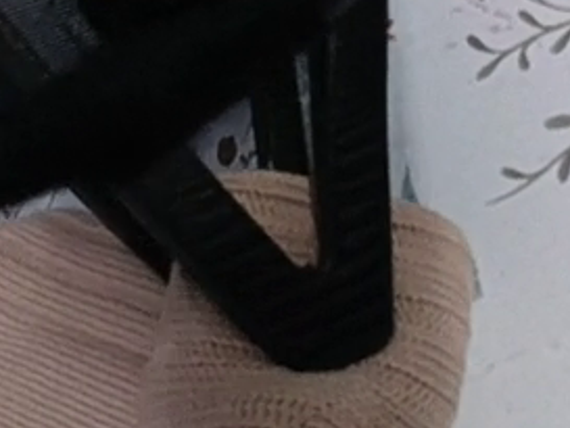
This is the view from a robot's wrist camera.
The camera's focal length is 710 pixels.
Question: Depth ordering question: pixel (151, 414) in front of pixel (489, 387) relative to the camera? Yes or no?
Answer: yes

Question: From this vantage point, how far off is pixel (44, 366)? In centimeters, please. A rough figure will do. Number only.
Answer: 14

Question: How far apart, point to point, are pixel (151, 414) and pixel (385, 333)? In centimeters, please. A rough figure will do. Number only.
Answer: 3

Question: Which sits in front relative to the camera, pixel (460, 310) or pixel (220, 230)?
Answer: pixel (220, 230)

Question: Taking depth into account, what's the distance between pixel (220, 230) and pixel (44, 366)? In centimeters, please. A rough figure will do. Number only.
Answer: 8

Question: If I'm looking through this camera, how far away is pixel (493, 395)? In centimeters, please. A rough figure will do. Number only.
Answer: 12

